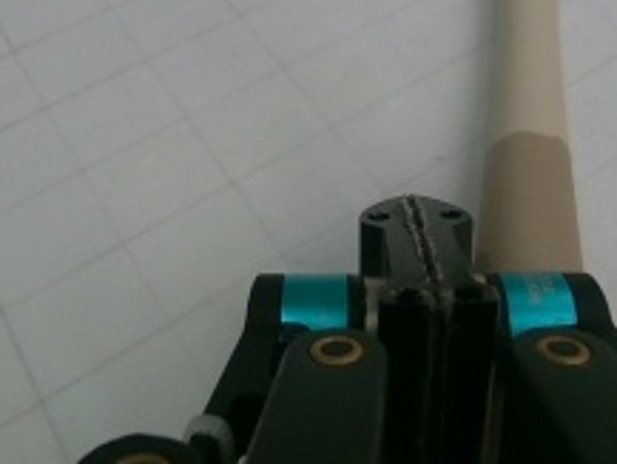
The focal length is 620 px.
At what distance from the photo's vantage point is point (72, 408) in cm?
10.6

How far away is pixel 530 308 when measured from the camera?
2.85 inches

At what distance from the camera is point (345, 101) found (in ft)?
0.436

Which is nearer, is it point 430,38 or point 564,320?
point 564,320

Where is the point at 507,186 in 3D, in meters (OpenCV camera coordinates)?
(0.034, -0.008, 0.104)

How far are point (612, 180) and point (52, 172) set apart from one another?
0.370 feet

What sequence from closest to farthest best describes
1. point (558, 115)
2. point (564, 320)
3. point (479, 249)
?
point (564, 320) < point (479, 249) < point (558, 115)

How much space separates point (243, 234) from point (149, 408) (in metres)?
0.035

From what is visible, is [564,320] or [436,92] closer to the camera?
[564,320]

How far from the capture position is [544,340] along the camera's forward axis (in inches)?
2.58

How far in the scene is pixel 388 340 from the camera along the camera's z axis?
0.074 m

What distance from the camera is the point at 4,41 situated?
14.6 centimetres

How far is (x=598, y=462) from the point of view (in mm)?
49

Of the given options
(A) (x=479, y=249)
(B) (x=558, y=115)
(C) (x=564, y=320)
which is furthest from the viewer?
(B) (x=558, y=115)

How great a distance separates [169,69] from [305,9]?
0.115ft

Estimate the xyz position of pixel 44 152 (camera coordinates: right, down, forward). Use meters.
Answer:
(-0.054, -0.016, 0.131)

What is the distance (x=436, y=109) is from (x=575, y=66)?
34 mm

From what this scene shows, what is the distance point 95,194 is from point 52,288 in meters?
0.020

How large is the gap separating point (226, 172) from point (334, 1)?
53 millimetres

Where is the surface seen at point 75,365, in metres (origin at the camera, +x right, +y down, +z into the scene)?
(-0.040, 0.023, 0.109)

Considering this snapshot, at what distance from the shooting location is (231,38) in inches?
5.62

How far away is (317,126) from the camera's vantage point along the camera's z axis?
0.426ft
